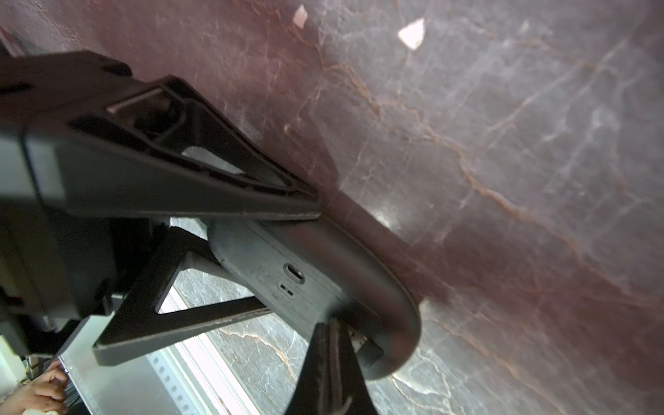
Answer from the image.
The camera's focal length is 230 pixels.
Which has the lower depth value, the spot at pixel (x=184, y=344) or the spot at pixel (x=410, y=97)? spot at pixel (x=410, y=97)
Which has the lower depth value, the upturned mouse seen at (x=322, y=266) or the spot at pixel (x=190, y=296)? upturned mouse seen at (x=322, y=266)
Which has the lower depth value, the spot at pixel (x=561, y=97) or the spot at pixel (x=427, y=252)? spot at pixel (x=561, y=97)
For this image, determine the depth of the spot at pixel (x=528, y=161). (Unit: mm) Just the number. 77
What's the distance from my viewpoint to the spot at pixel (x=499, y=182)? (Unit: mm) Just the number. 81
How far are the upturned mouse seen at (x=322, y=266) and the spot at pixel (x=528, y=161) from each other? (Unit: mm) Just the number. 79
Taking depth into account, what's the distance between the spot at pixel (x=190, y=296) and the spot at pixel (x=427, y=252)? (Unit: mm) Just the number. 196
